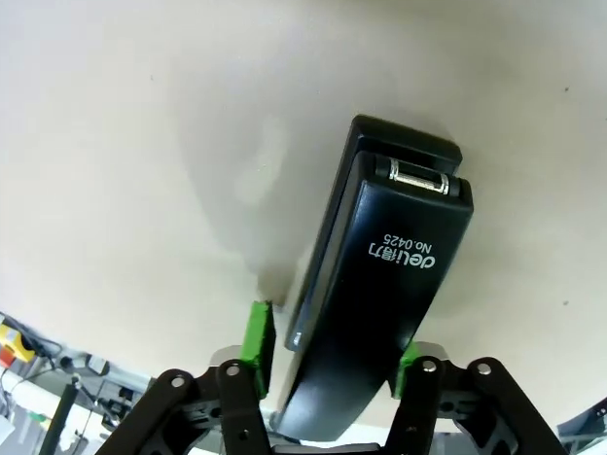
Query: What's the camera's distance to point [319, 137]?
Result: Around 10.2 centimetres.
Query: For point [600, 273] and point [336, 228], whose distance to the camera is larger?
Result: Point [600, 273] is the farther one.
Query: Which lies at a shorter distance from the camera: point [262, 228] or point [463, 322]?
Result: Point [262, 228], it seems.
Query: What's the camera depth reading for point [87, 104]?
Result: Point [87, 104] sits about 10.1 centimetres away.
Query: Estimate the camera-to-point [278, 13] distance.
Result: I'd say 8.0 centimetres.
